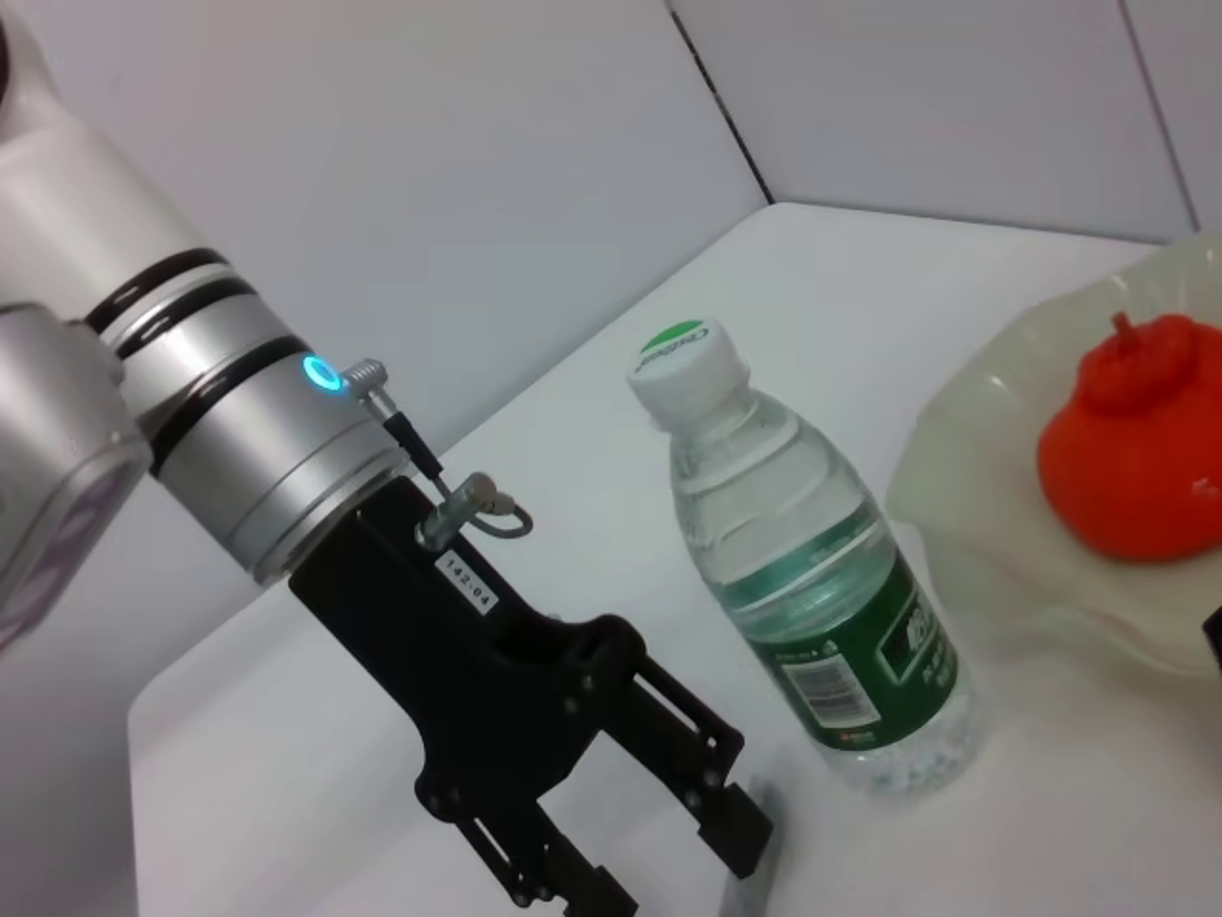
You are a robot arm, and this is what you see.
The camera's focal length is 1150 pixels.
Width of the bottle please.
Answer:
5.8 centimetres
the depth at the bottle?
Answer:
35.3 centimetres
